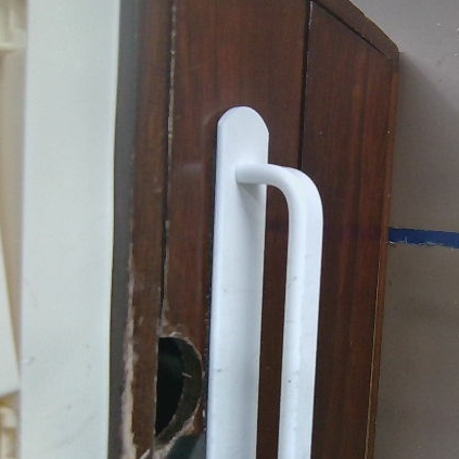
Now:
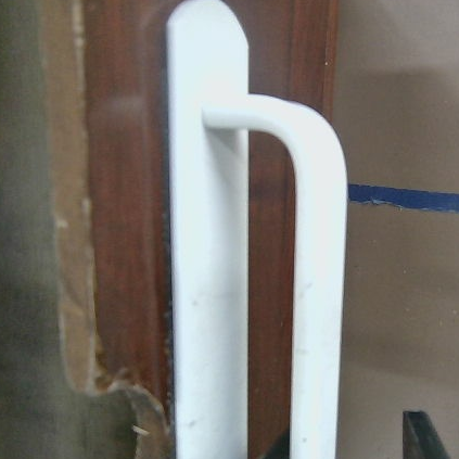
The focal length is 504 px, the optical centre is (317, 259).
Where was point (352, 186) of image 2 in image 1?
[408, 230]
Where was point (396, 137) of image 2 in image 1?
[447, 190]
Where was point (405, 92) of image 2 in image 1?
[454, 154]
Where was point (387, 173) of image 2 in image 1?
[440, 219]
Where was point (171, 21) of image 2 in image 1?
moved
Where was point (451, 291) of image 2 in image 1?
out of view
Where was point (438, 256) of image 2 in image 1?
out of view
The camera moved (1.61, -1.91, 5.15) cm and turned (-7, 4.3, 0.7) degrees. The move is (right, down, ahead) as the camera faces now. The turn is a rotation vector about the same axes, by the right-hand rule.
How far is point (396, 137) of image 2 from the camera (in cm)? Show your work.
Match in image 1: (447, 190)
Lens distortion: small
With the camera's turn undone = (447, 190) rotated by (7, -4.3, -0.7) degrees = (409, 126)
Disparity in x = 409 - 396 = 13 px
Pixels from centre = 409 - 317 = 92 px
Depth = (focal length * move right - pixels from centre * move ahead) / disparity = (504 * 1.61 - 92 * 5.15) / 13 = (811.44 - 473.8) / 13 = 337.64 / 13 = 26.0 cm
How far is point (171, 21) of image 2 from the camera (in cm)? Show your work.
Match in image 1: it moved, so can't triangulate
Depth: about 10.9 cm
